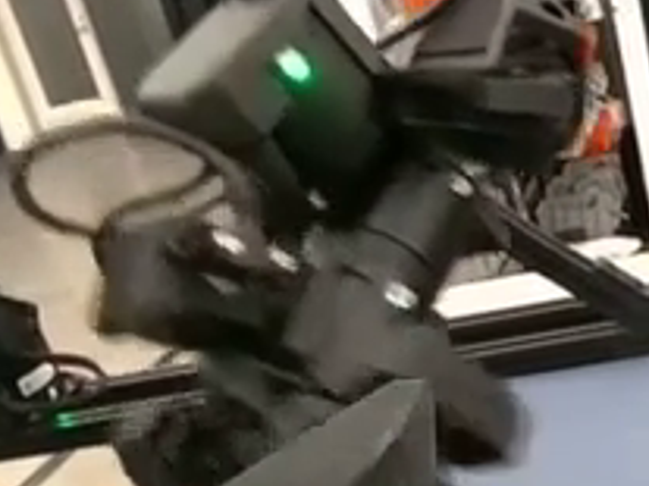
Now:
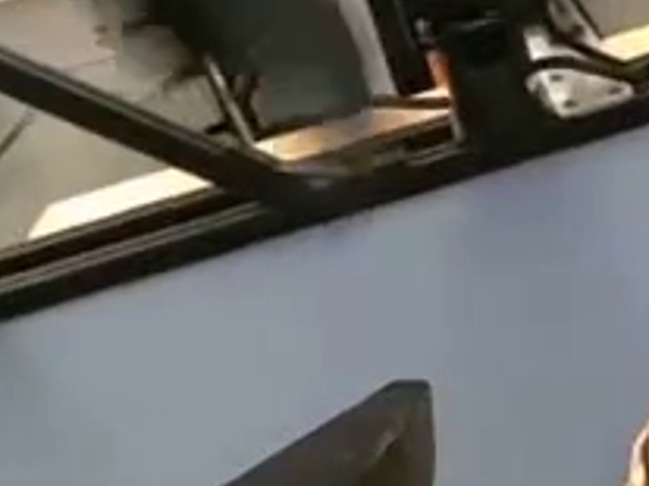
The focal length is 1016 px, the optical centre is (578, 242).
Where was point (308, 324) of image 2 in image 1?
out of view
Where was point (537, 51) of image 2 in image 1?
out of view
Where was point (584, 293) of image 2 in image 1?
out of view
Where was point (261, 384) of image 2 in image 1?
out of view
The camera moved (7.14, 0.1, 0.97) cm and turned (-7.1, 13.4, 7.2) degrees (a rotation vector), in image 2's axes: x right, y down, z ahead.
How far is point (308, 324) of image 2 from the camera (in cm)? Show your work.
Same point in image 1: out of view, so can't triangulate
Depth by eye ≈ 51.1 cm
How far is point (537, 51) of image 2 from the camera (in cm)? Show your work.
Same point in image 1: out of view, so can't triangulate
Depth by eye ≈ 62.7 cm
